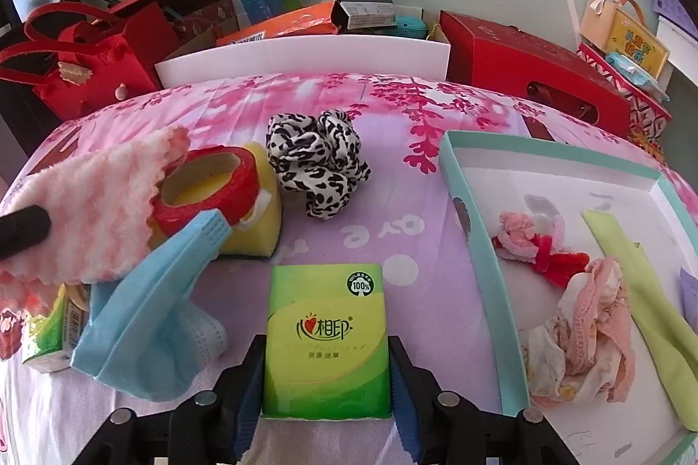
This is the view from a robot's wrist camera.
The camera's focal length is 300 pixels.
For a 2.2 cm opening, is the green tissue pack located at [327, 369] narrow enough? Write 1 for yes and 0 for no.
0

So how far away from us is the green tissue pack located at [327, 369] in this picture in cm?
About 10.2 cm.

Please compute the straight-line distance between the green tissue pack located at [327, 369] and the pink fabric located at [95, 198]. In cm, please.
About 12.4 cm.

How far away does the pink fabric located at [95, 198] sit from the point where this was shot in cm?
About 10.2 cm.

